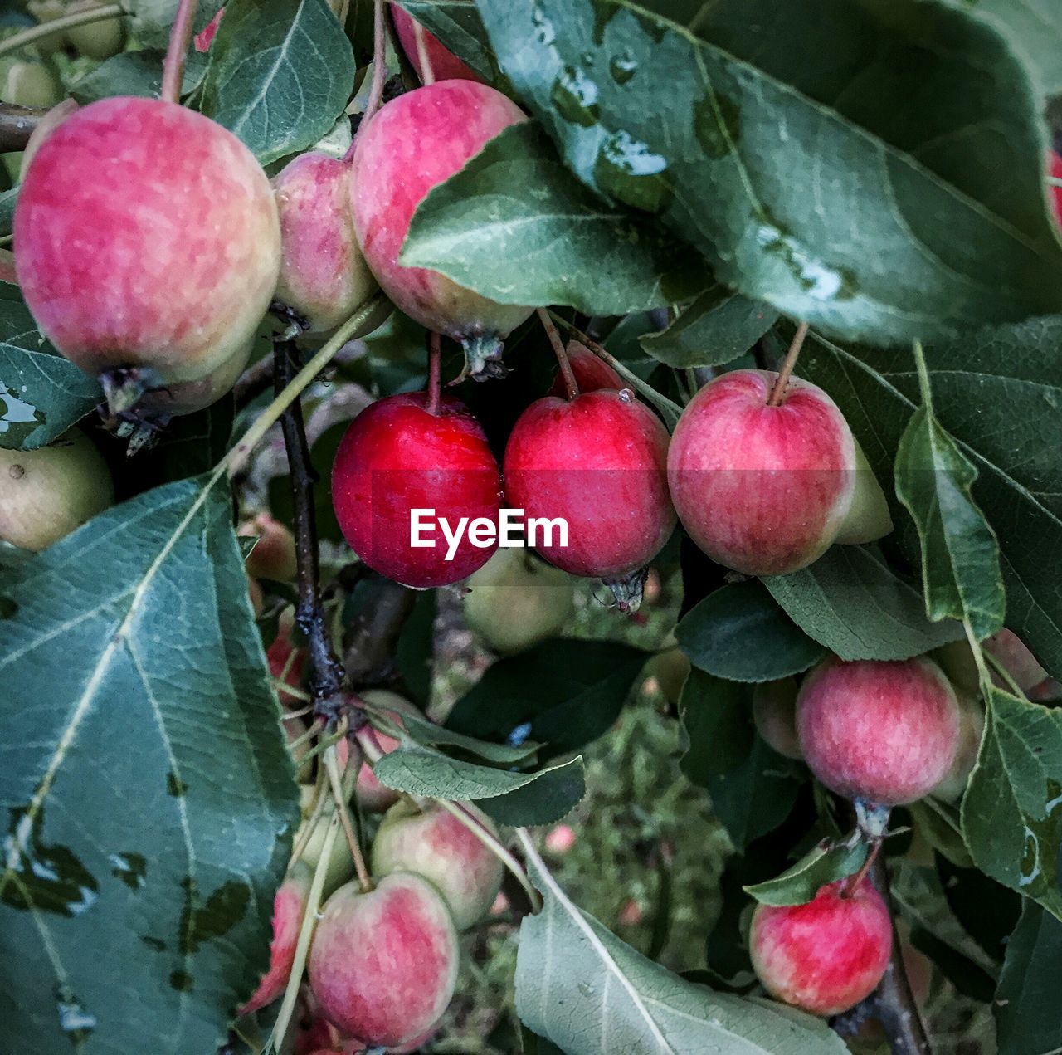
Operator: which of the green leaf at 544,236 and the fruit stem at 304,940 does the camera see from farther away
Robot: fruit stem
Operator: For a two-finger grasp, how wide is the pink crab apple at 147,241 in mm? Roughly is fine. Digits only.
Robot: 39
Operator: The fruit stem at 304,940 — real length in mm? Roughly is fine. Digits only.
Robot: 45
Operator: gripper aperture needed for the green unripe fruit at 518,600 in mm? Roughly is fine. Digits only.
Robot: 27
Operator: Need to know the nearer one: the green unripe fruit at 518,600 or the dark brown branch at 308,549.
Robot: dark brown branch
